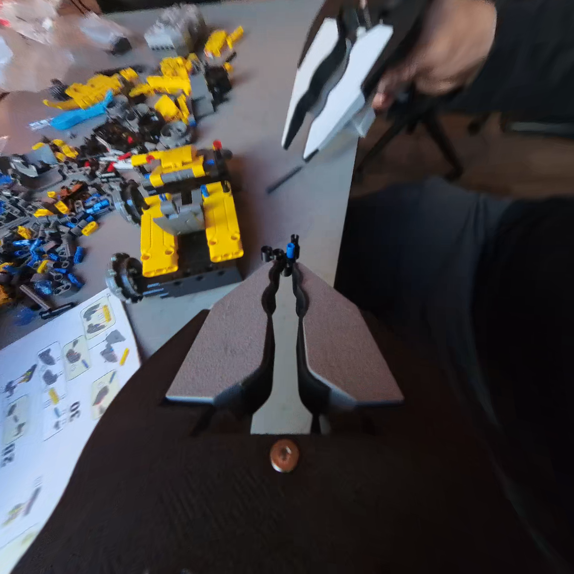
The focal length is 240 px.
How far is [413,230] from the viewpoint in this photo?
1.029ft

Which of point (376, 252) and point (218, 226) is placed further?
point (376, 252)

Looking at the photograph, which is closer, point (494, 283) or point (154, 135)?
point (494, 283)

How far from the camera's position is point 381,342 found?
0.081 m

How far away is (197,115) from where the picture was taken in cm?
30.5

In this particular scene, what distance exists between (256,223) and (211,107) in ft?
0.665

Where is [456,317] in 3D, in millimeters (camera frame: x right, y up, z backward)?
(169, -30, -240)

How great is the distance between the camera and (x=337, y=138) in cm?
25.5

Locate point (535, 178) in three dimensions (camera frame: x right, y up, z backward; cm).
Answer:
(103.7, 45.0, -100.3)

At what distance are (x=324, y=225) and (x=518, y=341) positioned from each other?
0.583 ft

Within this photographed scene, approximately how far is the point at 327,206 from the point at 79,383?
0.789 ft

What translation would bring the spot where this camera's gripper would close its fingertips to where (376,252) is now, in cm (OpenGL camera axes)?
(12.4, 3.2, -17.8)

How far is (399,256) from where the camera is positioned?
1.027 ft

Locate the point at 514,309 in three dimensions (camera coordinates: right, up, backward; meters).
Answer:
(0.187, -0.019, -0.198)

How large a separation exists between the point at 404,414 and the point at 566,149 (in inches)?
65.44

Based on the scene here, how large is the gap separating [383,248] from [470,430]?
295mm

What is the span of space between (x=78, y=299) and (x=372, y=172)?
1.215 meters

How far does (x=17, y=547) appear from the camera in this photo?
0.130 metres

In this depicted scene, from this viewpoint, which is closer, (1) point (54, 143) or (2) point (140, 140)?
(2) point (140, 140)

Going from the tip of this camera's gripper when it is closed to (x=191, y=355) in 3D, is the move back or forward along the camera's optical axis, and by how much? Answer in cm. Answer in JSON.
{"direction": "back", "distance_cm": 7.6}

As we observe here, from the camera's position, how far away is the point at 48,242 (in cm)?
23.5

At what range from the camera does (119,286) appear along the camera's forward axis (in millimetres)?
172

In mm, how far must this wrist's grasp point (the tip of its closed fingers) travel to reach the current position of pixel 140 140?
274

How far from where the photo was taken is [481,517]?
4.4 cm

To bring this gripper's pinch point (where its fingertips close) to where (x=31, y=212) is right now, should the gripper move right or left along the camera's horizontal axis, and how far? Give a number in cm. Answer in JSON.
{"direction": "left", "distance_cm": 26.8}

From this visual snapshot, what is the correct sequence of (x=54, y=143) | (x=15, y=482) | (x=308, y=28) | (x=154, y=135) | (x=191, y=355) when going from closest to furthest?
(x=191, y=355), (x=15, y=482), (x=154, y=135), (x=54, y=143), (x=308, y=28)

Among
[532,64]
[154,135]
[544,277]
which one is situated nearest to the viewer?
[544,277]
